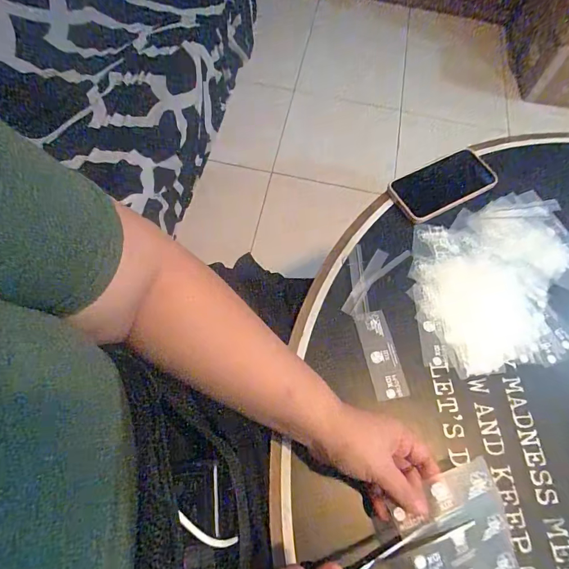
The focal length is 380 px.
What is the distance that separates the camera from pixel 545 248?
1.714 feet

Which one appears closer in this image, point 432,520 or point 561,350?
point 432,520

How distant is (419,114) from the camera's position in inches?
66.24

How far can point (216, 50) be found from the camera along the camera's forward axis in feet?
3.829

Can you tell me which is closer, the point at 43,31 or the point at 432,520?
the point at 432,520

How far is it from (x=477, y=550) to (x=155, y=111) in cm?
110.0

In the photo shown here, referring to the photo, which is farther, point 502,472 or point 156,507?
point 502,472

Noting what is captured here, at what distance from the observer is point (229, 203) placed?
1.426 meters

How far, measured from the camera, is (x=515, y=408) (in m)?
0.429

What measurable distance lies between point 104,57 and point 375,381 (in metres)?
1.179

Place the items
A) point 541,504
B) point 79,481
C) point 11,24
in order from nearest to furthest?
point 79,481, point 541,504, point 11,24

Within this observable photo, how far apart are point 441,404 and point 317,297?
0.184m

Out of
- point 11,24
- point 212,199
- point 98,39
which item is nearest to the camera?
point 11,24

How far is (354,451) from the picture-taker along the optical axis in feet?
1.108

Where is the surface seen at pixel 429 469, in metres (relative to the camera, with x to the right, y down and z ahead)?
(0.136, 0.174, 0.360)

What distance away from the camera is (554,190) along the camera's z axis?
559 mm

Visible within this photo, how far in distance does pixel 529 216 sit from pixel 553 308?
0.142 m

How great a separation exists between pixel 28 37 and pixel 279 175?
79.4 centimetres

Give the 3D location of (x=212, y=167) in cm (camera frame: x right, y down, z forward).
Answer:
(-25.1, -40.7, 133.1)

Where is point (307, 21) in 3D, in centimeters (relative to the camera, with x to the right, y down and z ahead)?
(8.2, -92.0, 134.2)

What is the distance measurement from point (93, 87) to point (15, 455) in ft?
3.293

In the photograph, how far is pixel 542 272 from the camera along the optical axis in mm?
504

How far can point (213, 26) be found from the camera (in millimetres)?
1205
